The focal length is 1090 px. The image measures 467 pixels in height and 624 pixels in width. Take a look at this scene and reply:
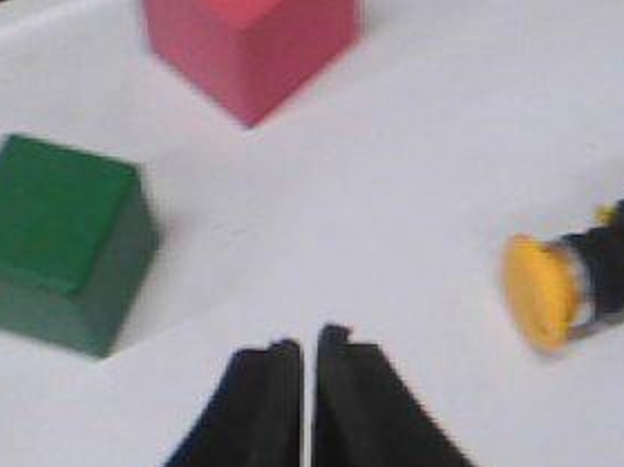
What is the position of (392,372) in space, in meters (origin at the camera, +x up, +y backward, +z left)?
(-0.014, -0.114, -0.008)

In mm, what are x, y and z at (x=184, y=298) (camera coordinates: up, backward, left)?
(-22, -383, 44)

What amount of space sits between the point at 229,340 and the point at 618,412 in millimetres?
128

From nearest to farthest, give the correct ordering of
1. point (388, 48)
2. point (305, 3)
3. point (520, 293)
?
point (520, 293), point (305, 3), point (388, 48)

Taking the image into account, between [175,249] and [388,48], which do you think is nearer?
[175,249]

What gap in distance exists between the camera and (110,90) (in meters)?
0.43

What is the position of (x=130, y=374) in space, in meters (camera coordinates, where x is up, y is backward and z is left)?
(-0.047, -0.370, 0.061)

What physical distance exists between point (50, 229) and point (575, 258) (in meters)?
0.16

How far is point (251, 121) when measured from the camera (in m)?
0.41

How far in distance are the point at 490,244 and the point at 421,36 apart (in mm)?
98

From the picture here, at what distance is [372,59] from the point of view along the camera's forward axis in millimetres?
433

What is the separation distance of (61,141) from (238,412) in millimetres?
332

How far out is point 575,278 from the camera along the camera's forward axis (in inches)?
13.45

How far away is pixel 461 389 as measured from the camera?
0.36 metres

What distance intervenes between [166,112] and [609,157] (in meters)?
0.17

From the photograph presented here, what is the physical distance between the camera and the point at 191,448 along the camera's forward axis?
0.10 metres

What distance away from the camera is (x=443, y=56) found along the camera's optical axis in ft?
1.42

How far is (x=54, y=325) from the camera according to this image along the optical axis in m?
0.36

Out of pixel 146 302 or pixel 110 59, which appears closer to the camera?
pixel 146 302

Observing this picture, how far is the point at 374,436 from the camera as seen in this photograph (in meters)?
0.10

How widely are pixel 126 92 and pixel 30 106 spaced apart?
1.49 inches

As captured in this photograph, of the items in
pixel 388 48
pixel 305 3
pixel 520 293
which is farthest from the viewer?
pixel 388 48
